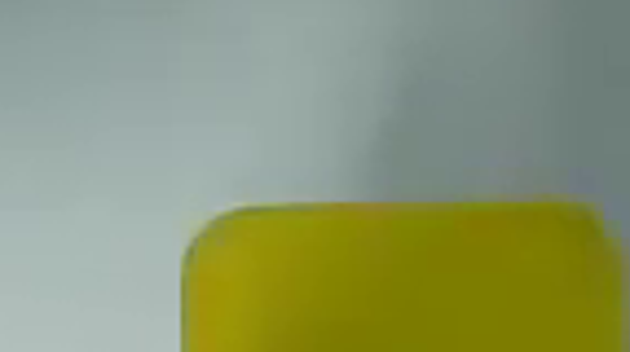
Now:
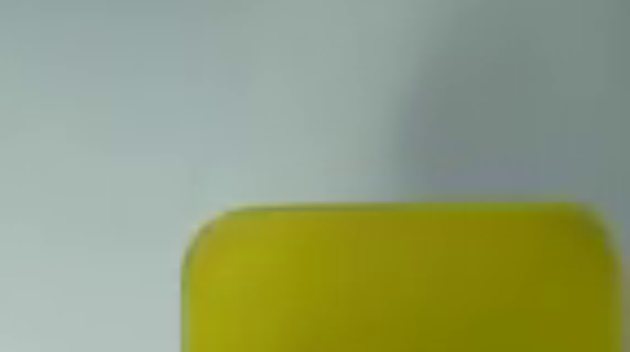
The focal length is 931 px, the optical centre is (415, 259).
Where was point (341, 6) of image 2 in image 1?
out of view
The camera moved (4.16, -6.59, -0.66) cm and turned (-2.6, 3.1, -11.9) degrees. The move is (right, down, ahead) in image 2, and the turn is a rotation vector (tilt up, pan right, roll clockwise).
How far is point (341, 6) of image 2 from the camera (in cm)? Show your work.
Match in image 1: out of view, so can't triangulate
Estimated depth ≈ 19.7 cm
